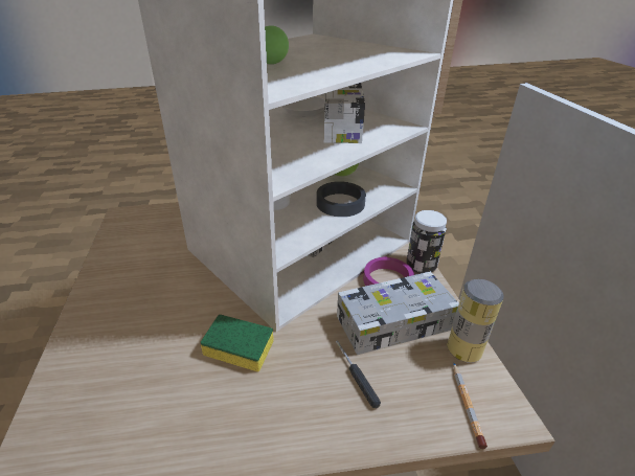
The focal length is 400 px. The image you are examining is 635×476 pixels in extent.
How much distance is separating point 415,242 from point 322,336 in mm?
262

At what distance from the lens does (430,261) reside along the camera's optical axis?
81.7 centimetres

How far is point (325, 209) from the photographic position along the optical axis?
75.7 cm

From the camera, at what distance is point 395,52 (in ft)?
2.30

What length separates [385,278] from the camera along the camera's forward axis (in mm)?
828

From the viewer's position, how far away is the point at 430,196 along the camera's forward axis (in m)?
2.55

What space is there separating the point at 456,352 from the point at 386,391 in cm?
13.3

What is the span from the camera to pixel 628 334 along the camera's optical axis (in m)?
0.86

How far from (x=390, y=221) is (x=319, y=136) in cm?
29.8

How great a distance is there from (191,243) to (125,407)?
0.36 m

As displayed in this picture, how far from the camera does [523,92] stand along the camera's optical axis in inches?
41.38

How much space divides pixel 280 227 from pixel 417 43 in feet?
1.32

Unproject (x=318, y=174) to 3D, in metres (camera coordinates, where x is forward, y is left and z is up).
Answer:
(0.611, -0.001, 0.098)

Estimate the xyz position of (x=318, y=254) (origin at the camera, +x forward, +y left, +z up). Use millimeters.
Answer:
(872, -1, -34)

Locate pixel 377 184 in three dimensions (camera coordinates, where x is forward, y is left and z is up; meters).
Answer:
(0.856, -0.123, 0.113)

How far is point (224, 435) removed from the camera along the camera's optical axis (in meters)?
0.56

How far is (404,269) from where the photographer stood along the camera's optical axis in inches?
32.54
